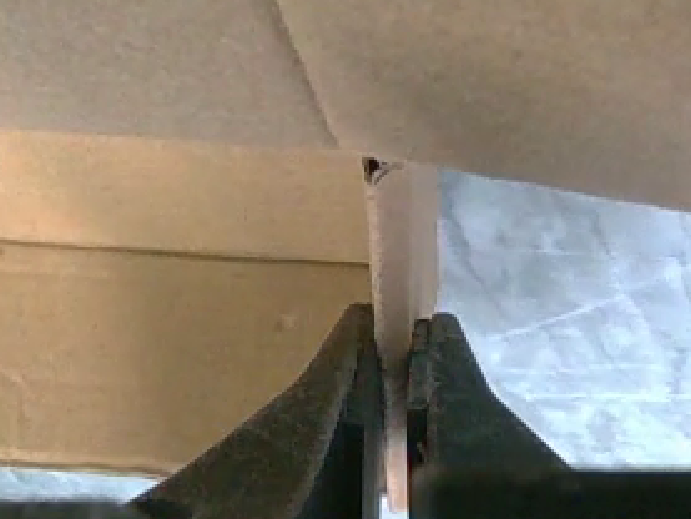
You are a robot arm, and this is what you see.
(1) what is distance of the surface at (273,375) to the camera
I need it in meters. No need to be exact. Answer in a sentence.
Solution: Seen from the camera, the surface at (273,375) lies at a depth of 0.18m.
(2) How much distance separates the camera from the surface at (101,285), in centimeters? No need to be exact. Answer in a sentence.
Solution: Looking through the camera, the surface at (101,285) is about 19cm away.
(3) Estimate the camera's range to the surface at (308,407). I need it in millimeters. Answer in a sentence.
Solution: The camera is separated from the surface at (308,407) by 103mm.
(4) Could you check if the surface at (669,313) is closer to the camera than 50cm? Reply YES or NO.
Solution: YES
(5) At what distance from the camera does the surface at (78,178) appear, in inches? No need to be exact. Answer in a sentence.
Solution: From the lens, the surface at (78,178) is about 7in away.
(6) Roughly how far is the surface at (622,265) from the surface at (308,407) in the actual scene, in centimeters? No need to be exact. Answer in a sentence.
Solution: Between the surface at (622,265) and the surface at (308,407), the distance is 12cm.
